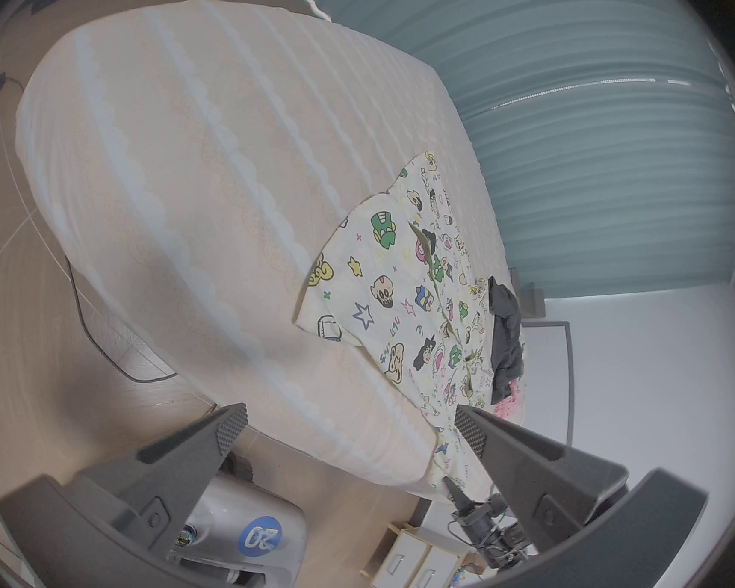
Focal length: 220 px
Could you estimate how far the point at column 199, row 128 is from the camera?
11.6 cm

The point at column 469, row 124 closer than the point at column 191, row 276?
No

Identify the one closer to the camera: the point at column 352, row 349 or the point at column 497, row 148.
The point at column 352, row 349

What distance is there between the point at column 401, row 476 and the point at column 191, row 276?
42.6 cm

